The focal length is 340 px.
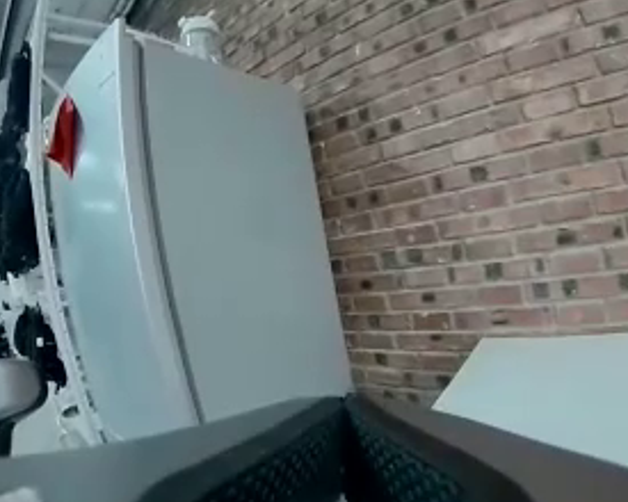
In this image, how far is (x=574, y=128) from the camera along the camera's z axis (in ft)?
1.941

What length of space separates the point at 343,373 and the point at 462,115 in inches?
30.21

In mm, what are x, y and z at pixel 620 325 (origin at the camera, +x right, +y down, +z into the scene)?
(662, 175, 587)

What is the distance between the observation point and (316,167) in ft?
3.454

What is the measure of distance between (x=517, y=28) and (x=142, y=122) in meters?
0.817

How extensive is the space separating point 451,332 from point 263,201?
58.0cm

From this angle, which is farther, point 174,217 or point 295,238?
point 295,238

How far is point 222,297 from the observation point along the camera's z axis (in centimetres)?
67.6

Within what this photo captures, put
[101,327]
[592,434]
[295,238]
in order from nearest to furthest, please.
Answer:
[592,434]
[101,327]
[295,238]

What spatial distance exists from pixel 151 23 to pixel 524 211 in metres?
2.058

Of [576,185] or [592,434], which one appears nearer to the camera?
[592,434]

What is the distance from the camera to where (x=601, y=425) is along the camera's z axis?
1.216 ft

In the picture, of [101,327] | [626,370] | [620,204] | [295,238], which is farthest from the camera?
[295,238]

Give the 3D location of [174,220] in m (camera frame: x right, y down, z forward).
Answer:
(-0.251, -0.053, 0.605)

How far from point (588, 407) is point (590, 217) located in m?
0.402

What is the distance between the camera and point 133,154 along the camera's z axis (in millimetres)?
546

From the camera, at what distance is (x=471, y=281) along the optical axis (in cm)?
80.0

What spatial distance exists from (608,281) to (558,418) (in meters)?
0.367

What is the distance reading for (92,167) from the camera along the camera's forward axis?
609mm

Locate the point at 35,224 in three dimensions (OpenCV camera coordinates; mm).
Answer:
(-807, -64, 871)

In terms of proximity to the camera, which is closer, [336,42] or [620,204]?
[620,204]

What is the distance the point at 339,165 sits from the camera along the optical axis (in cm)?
99.6

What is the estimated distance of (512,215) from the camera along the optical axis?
2.335 feet
